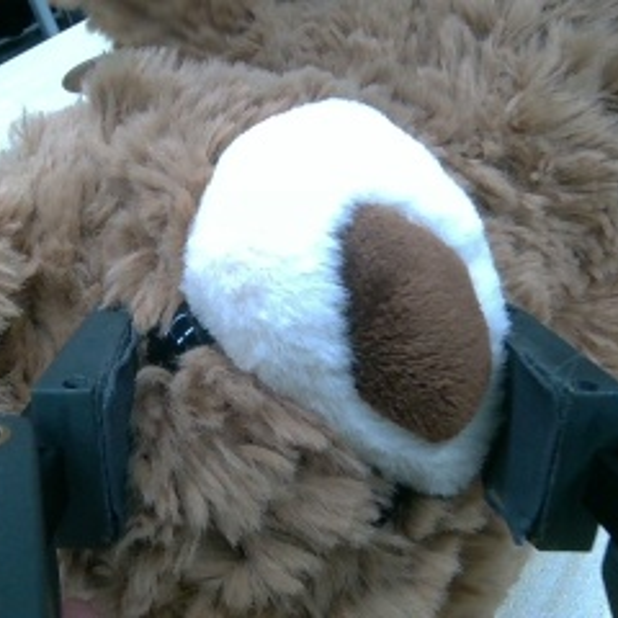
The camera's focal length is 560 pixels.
Question: The teddy bear — depth?
Answer: 0.085m

Question: how wide the brown nose @ (418, 328) is?
Answer: 0.019m

Question: What's the overall length of the brown nose @ (418, 328)?
Answer: 0.032m

Question: How far from the camera would you say the brown nose @ (418, 328) is?
Answer: 0.078m

